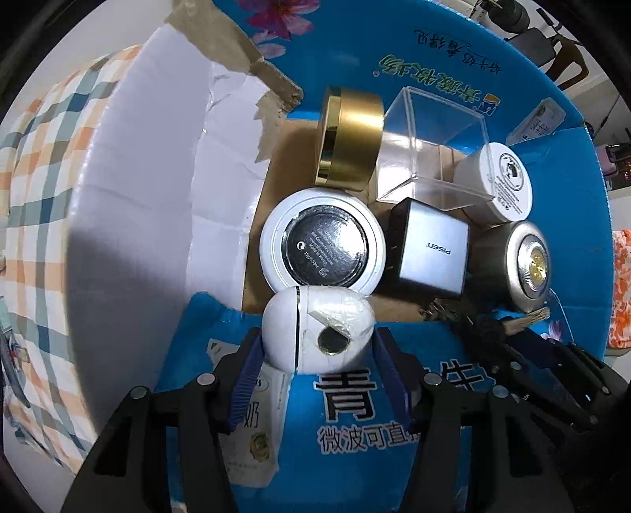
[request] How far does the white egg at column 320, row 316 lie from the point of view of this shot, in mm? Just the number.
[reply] 105
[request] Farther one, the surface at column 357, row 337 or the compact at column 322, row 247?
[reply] compact at column 322, row 247
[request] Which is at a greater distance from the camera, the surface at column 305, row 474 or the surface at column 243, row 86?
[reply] surface at column 243, row 86
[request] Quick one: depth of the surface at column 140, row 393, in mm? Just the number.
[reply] 61
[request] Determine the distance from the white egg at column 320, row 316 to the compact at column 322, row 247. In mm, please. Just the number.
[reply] 42
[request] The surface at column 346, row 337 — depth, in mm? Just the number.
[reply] 107
